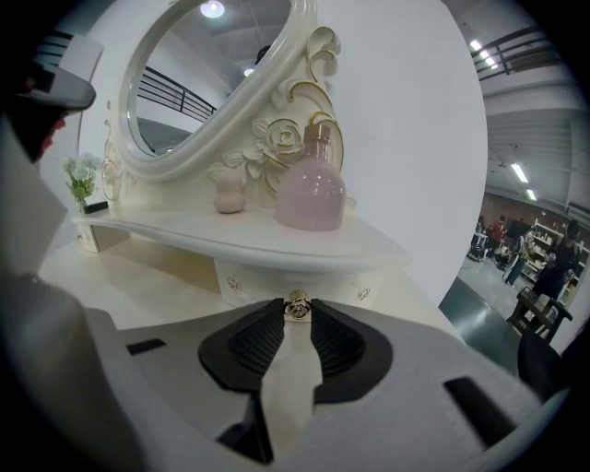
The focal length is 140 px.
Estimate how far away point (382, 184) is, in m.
0.212
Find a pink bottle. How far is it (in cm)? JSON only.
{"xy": [312, 192], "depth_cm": 13.2}
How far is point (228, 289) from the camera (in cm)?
13.6
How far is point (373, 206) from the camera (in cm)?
22.6
